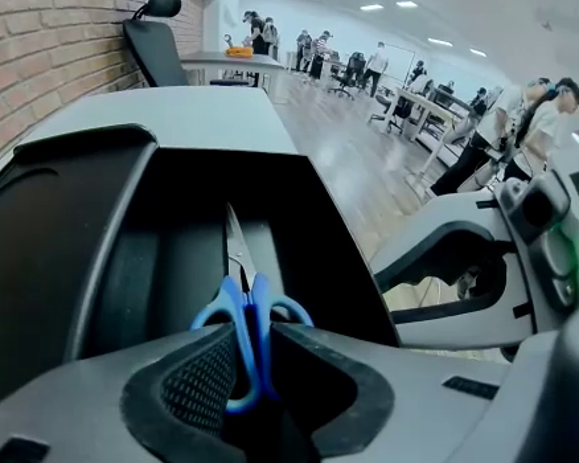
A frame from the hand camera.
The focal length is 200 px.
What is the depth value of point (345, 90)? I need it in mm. Roughly 4416 millimeters.
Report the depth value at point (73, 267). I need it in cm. I'd say 5.1 centimeters.
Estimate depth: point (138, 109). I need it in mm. I'd say 336 millimeters.
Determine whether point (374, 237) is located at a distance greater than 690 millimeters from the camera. yes
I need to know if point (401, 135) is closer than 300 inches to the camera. yes
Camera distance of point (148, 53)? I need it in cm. Roughly 54.9 centimeters from the viewpoint.
